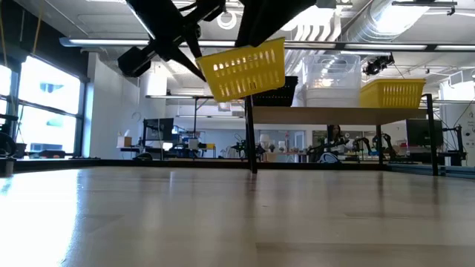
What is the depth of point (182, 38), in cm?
44.8
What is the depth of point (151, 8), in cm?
34.3
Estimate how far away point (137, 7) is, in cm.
34.2
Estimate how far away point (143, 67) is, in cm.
40.4
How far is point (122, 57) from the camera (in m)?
0.35
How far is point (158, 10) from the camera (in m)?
0.34
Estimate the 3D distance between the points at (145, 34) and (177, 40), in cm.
5.6
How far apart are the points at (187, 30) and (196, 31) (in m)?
0.02
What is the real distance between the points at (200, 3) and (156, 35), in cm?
7.9
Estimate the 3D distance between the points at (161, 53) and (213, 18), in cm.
11.6
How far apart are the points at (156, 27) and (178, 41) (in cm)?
9.9
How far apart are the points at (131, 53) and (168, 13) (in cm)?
7.8
